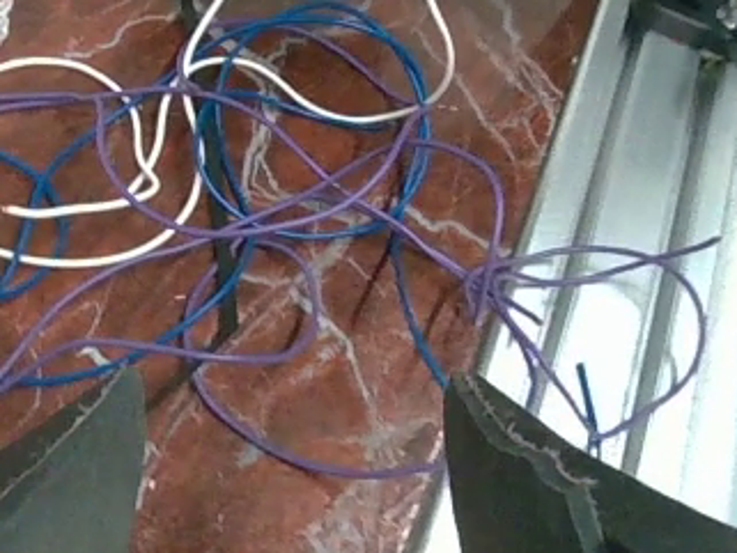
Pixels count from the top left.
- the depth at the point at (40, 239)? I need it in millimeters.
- Its depth is about 240 mm.
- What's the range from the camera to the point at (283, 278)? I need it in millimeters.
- About 252 mm.
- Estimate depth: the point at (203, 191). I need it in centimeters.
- 26.0 cm or so.
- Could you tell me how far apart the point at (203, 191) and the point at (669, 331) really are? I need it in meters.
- approx 0.143 m
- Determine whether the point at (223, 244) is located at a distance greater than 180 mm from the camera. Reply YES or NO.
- YES
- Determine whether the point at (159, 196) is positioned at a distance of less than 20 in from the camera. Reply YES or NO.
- YES
